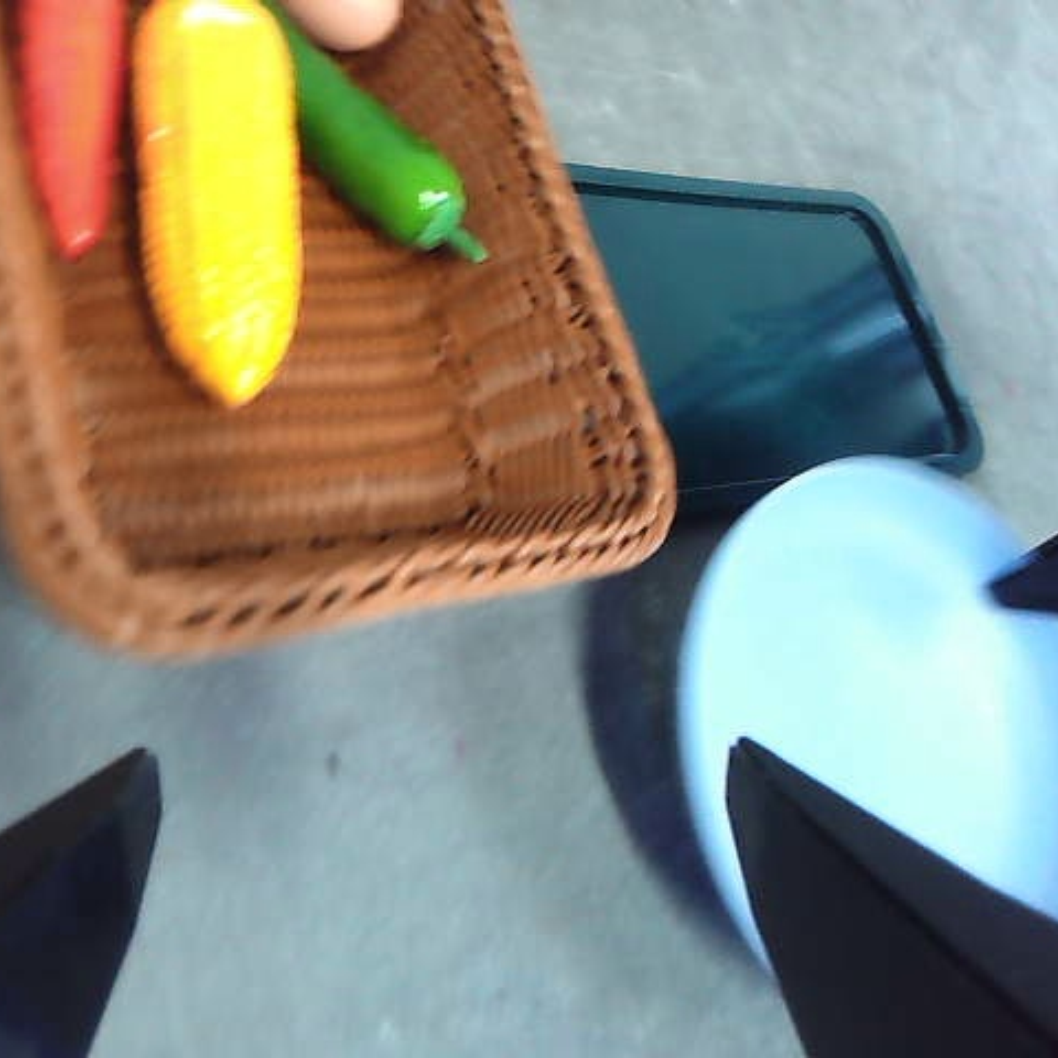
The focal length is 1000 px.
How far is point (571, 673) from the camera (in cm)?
35.4
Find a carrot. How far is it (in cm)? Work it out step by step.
Location: (73, 113)
Edge pixels: (25, 130), (117, 130)
Span in pixels = 117 - 25 = 92 px
Actual span ≈ 2.6 cm
Distance from the camera = focal length × actual span / span in pixels = 1000 × 2.6 / 92 = 28.3 cm
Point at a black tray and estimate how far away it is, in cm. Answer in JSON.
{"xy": [761, 331], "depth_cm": 47.1}
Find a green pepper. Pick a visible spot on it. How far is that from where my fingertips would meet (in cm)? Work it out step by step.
Where the fingertips would meet: at (454, 770), depth ≈ 12.3 cm
Green pepper: at (369, 150), depth ≈ 34.3 cm
Ahead = object depth - fingertip depth = 34.3 - 12.3 = 22.0 cm
Right of the fingertips ≈ -2.7 cm
Down from the fingertips ≈ -15.9 cm
Distance = √(ahead² + right² + down²) = √(22.0² + (-2.7)² + (-15.9)²) = 27.3 cm
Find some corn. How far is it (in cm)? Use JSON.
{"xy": [221, 186], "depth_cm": 28.9}
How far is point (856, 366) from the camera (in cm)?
49.5
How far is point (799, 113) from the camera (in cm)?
56.5
